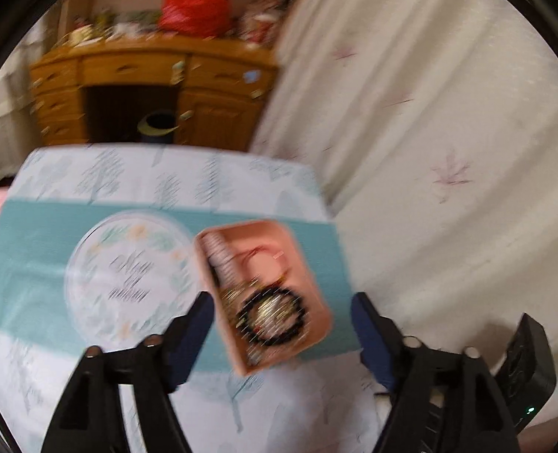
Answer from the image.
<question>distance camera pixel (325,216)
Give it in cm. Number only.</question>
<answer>43.2</answer>
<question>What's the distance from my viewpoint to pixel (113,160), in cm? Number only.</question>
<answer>32.2</answer>
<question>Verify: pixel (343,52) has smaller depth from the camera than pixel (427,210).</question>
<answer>nope</answer>
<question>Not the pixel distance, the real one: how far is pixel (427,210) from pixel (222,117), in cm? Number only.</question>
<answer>88.7</answer>
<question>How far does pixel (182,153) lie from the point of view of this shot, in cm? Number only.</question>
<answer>38.8</answer>
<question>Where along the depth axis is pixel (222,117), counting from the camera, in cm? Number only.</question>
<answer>87.6</answer>
